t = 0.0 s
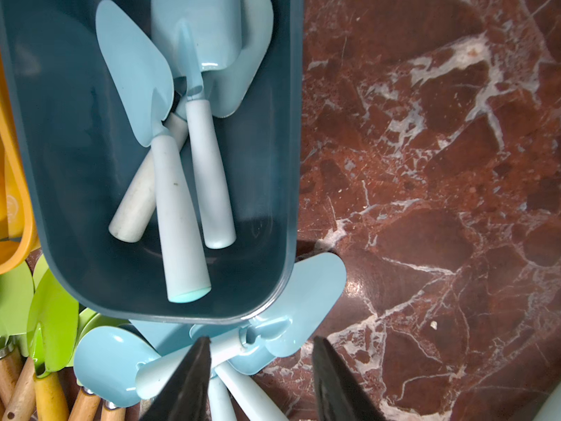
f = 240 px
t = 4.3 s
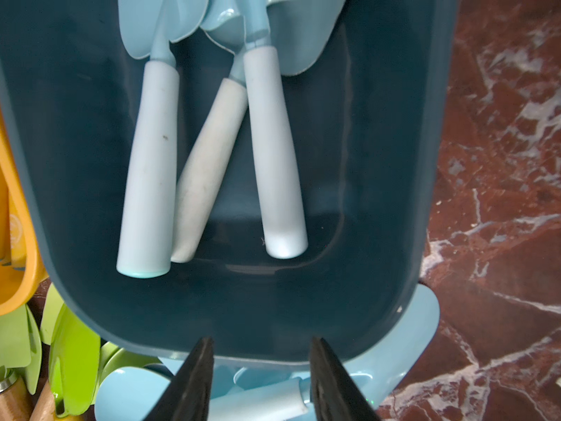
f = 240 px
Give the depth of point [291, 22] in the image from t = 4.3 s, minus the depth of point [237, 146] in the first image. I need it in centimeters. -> -7.2
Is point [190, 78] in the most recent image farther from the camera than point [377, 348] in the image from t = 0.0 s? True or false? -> false
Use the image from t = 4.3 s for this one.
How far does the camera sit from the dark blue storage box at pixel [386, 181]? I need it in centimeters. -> 10.3
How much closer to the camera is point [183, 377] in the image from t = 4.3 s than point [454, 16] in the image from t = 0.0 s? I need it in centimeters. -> 10.3
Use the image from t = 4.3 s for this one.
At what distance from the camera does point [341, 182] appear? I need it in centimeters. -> 14.7
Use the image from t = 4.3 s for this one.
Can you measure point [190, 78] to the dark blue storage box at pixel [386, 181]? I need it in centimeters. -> 12.5
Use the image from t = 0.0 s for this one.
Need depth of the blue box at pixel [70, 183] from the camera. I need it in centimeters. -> 15.8
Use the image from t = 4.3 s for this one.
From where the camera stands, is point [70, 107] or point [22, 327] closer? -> point [70, 107]
